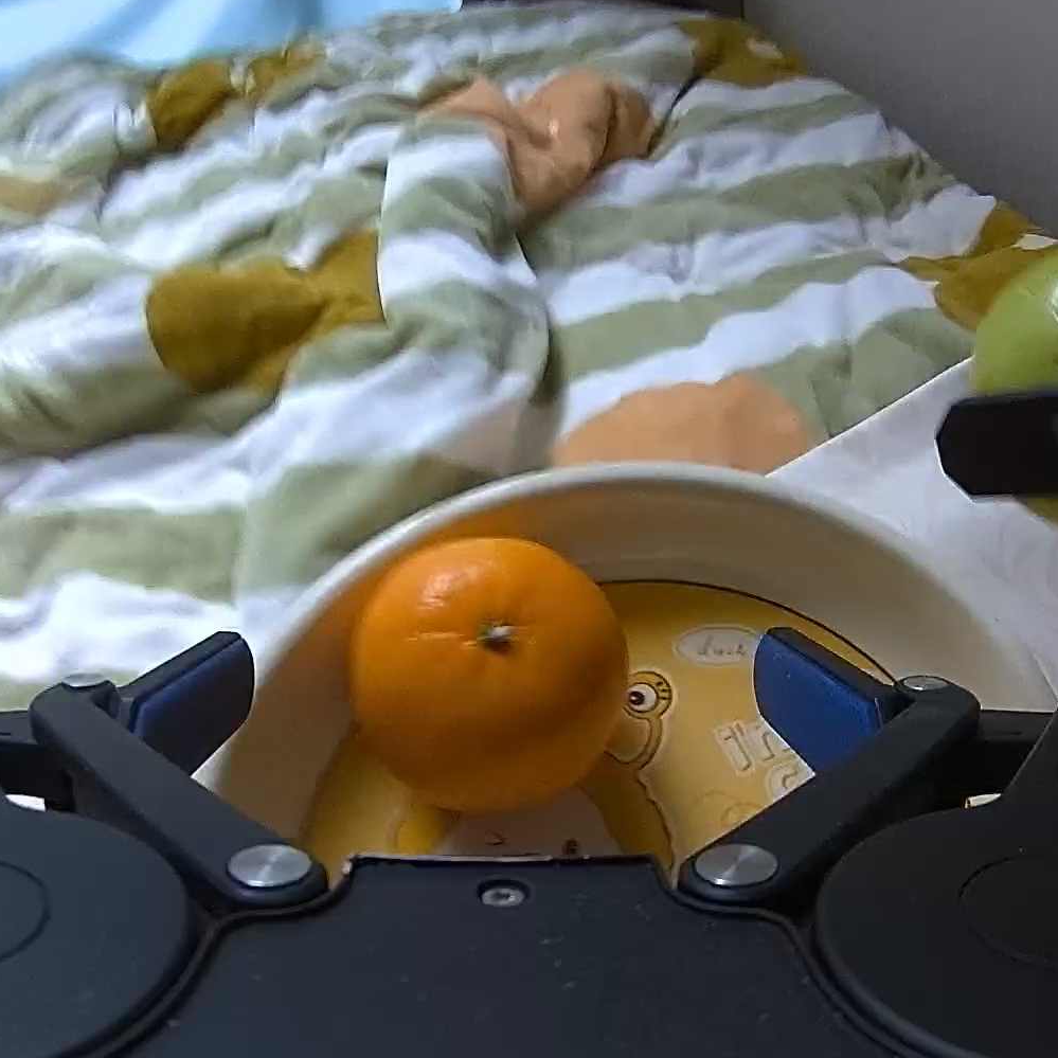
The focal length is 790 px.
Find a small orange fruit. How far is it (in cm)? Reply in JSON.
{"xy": [487, 653], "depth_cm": 14.3}
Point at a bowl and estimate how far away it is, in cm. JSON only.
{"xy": [764, 549], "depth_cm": 19.0}
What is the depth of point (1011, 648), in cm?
15.7
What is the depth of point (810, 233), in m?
0.617
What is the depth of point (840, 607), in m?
0.184
